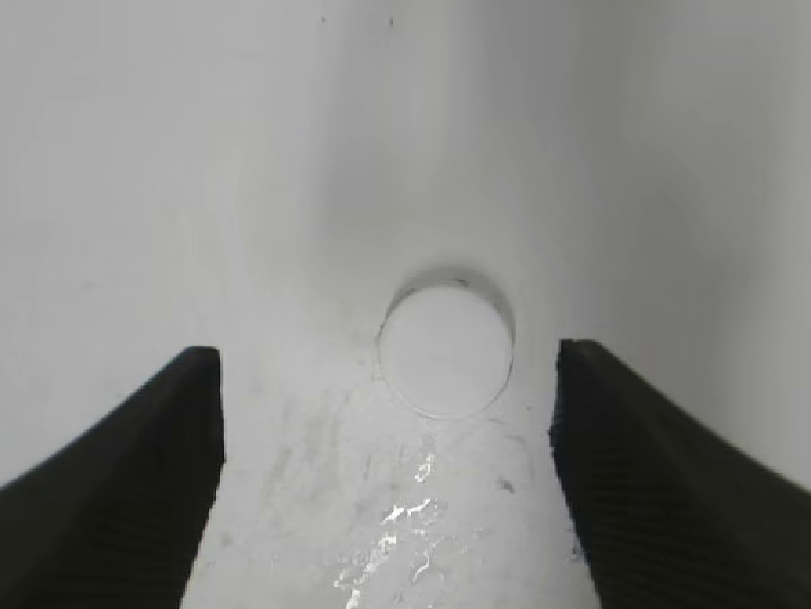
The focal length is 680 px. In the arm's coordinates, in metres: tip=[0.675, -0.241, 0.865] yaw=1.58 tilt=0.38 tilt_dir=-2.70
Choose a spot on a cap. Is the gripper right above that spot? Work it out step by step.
Cap: at (446, 352)
Spot straight below the gripper: (429, 315)
Error right in the image ≈ 0.005 m
Error up in the image ≈ -0.011 m
Image right, in the arm's axes = (cos(yaw), sin(yaw)) = (cos(1.58), sin(1.58)) = (-0.009, 1.000)
Image up, in the arm's axes = (-sin(yaw), cos(yaw)) = (-1.000, -0.009)
Move = error right × image right + error up × image up = 0.005 × (-0.009, 1.000) + (-0.011) × (-1.000, -0.009) = (0.011, 0.005) m
Target = tip + move = (0.675, -0.241) + (0.011, 0.005) = (0.686, -0.236) m
Distance to move = √(0.011² + 0.005²) = 0.012 m
Lined up (within 0.02 m)? 0.012 < 0.02, so yes
